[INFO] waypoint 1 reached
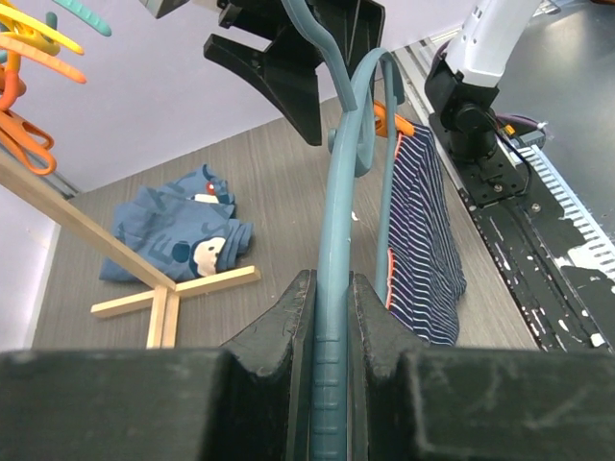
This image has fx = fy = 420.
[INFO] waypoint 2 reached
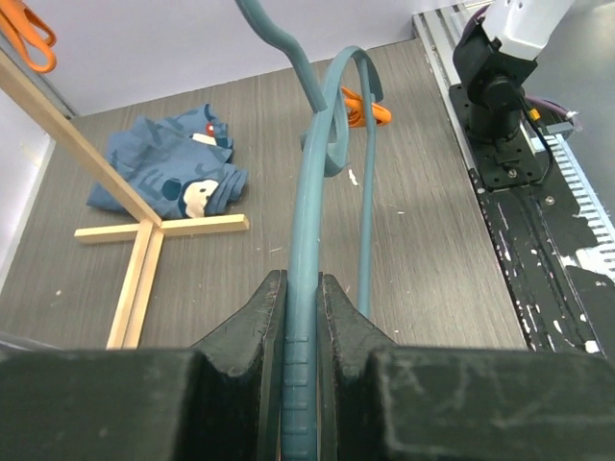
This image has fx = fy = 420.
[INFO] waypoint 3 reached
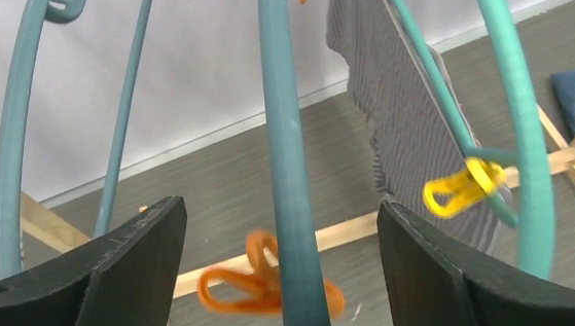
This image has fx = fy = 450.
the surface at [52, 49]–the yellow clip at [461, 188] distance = 50.5 centimetres
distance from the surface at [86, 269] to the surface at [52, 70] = 54.6 centimetres
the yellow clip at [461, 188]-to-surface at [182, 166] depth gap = 50.8 centimetres
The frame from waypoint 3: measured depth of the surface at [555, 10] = 76.6 centimetres
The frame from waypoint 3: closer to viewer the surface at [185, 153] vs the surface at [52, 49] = the surface at [52, 49]
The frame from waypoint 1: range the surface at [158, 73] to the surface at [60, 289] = 41.7 centimetres
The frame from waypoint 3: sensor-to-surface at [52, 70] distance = 54.8 centimetres
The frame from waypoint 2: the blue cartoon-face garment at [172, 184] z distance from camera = 61.1 centimetres
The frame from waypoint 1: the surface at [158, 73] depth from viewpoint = 76.1 centimetres
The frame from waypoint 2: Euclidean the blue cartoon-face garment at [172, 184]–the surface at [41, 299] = 25.5 centimetres
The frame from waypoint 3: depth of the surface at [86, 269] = 8.4 centimetres
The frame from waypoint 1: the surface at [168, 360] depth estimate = 3.5 centimetres
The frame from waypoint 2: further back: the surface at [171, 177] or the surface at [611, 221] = the surface at [171, 177]
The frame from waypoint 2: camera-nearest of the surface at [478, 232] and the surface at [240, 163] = the surface at [478, 232]
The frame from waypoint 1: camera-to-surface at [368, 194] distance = 62.9 centimetres
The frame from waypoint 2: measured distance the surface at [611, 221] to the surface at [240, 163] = 50.0 centimetres
